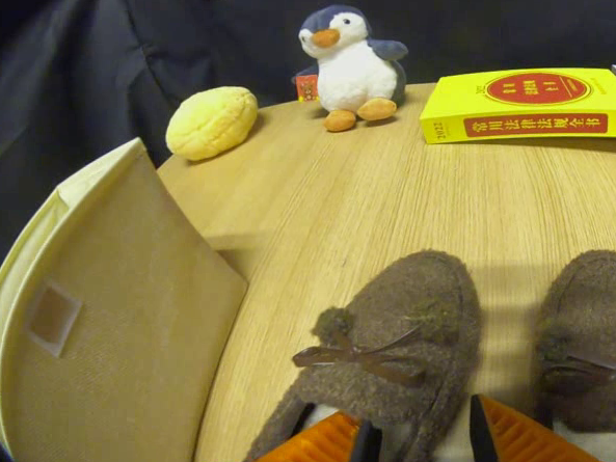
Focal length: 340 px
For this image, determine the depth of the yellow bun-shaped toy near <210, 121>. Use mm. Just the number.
527
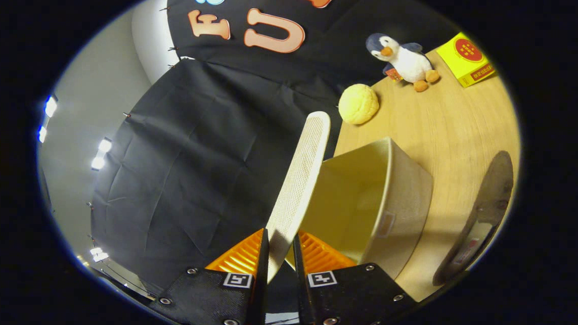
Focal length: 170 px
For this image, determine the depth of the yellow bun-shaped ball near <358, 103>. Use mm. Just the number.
514
